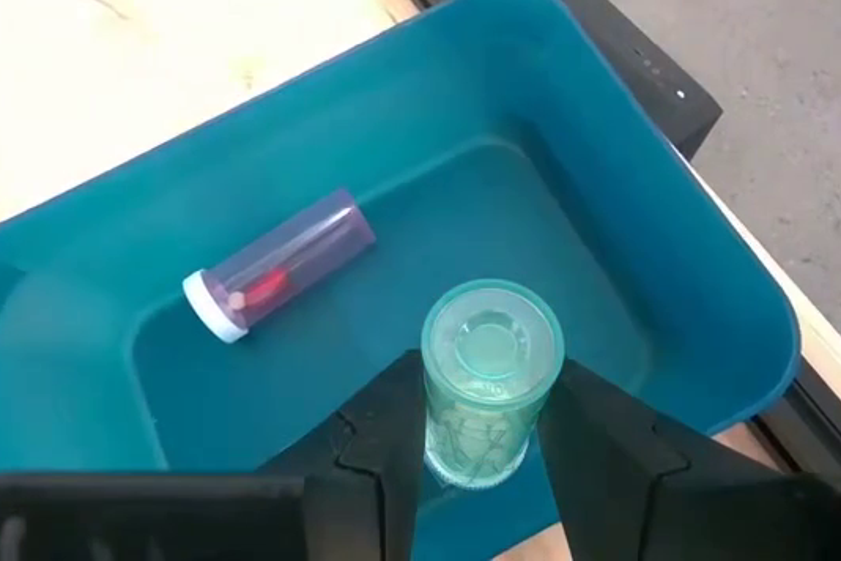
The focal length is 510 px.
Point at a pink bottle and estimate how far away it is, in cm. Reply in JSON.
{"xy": [276, 265], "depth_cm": 17.4}
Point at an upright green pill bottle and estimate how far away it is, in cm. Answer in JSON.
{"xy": [489, 377], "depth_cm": 7.8}
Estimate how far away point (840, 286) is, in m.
0.98
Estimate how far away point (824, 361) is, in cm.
16.5
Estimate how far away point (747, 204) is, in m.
1.03
